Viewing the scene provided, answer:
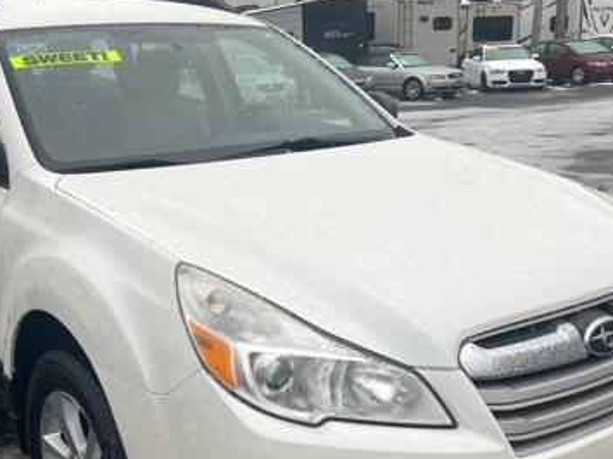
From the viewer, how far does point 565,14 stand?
111ft

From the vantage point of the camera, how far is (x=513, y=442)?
2052mm

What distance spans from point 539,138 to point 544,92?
43.8 ft

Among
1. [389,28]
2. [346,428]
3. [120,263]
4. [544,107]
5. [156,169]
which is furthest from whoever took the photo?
[389,28]

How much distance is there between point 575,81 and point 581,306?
2848cm

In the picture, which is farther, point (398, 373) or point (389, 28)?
point (389, 28)

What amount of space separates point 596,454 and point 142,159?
163 centimetres

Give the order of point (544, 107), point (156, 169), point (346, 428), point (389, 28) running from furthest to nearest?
point (389, 28), point (544, 107), point (156, 169), point (346, 428)

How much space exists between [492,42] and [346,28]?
807cm

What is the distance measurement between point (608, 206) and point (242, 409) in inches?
63.7

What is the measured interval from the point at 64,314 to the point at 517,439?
1.20 m

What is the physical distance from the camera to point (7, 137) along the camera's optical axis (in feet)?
9.53

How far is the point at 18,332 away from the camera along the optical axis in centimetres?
269

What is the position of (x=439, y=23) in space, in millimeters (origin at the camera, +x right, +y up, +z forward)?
(4584, 7172, 32548)

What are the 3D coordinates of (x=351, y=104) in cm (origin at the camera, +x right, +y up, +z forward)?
(18, 52, 384)

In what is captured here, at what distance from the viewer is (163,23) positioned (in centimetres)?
368

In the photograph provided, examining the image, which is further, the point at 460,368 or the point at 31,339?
the point at 31,339

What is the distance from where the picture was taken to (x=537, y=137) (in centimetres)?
1484

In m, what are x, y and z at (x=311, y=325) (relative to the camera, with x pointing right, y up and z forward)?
(0.01, -0.22, 2.03)

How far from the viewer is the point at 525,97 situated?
1000 inches

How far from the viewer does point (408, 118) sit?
65.1ft

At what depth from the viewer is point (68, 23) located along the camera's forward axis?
3420 millimetres

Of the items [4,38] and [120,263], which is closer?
[120,263]
